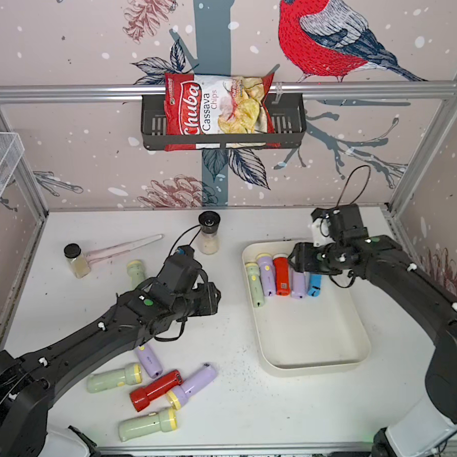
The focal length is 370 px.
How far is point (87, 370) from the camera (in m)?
0.51
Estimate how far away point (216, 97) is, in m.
0.88
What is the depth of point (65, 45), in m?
0.88
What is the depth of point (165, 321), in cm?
61.9
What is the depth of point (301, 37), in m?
0.89
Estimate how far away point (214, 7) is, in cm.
84.2
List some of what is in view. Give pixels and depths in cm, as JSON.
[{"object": "red flashlight", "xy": [142, 398], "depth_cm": 81.3}, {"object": "green flashlight front", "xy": [166, 420], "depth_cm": 78.1}, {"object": "red cassava chips bag", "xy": [194, 103], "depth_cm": 88.6}, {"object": "small jar with black lid", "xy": [81, 268], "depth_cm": 104.6}]
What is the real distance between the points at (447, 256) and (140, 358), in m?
0.87
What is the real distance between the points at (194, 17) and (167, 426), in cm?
90.9
